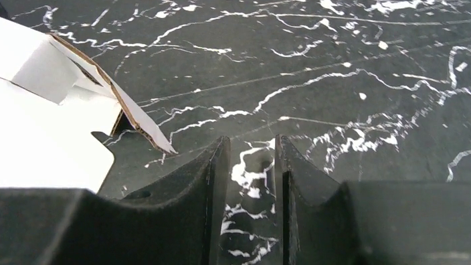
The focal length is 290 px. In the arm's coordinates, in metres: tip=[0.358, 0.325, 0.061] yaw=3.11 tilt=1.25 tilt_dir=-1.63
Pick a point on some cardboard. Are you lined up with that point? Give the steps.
Cardboard: at (53, 99)
Spot straight below the gripper: (248, 158)
Gap right in the image ≈ -0.096 m
Gap up in the image ≈ 0.017 m
Image right, in the arm's axes = (cos(yaw), sin(yaw)) = (cos(3.11), sin(3.11)) = (-1.000, 0.032)
Image up, in the arm's axes = (-sin(yaw), cos(yaw)) = (-0.032, -1.000)
Move = gap right · image right + gap up · image up = -0.096 · (-1.000, 0.032) + 0.017 · (-0.032, -1.000) = (0.095, -0.020) m
Goal = tip + move = (0.358, 0.325) + (0.095, -0.020) = (0.453, 0.305) m
Length of the move = √(0.095² + (-0.020)²) = 0.097 m
Lined up (within 0.02 m)? 0.097 ≥ 0.02, so no
